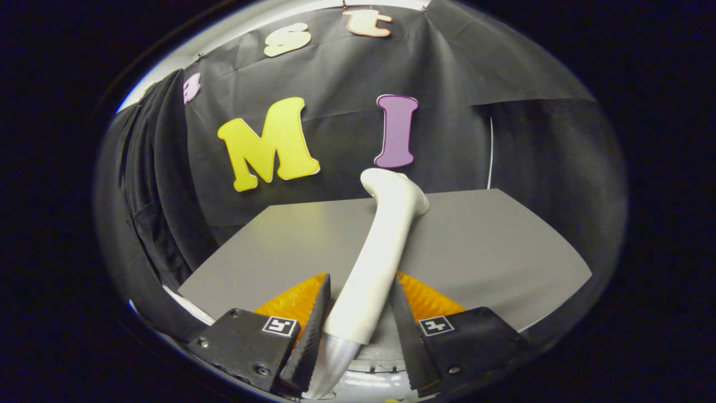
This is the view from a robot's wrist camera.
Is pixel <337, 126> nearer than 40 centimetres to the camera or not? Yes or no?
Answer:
no
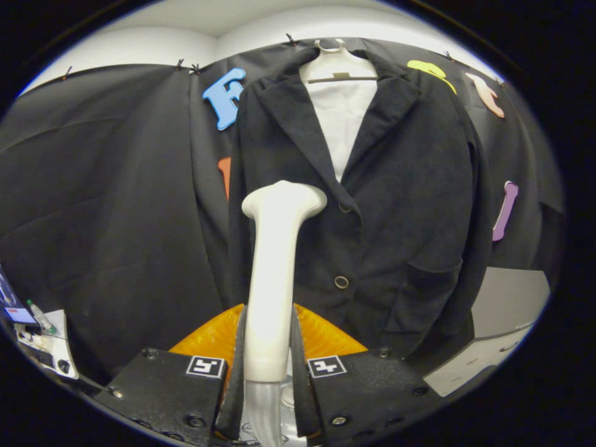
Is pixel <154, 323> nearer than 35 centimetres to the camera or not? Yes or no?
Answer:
no
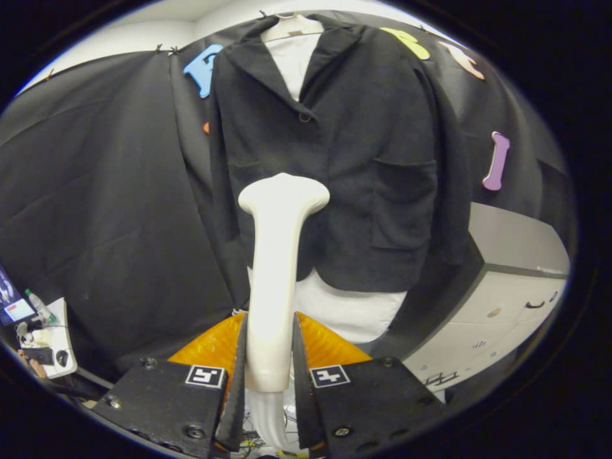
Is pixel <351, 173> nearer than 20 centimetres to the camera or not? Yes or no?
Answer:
no
